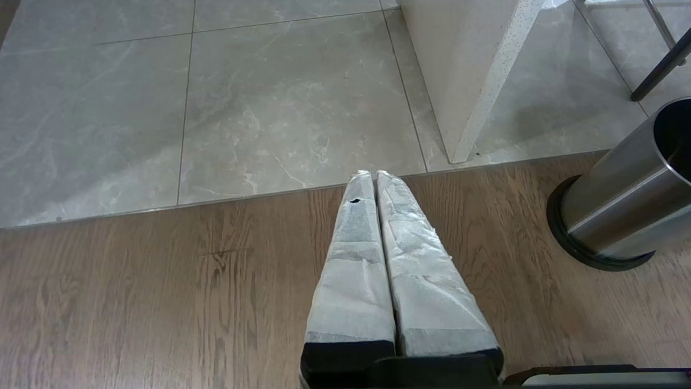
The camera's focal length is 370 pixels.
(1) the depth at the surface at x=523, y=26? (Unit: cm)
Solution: 55.9cm
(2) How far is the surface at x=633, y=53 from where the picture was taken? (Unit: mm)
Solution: 1065mm
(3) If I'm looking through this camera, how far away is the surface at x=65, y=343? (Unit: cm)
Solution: 72.8cm
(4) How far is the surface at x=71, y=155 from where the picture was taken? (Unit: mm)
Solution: 936mm
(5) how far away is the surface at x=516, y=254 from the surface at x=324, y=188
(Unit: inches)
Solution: 18.0in
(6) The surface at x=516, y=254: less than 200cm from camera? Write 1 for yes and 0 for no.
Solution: 1
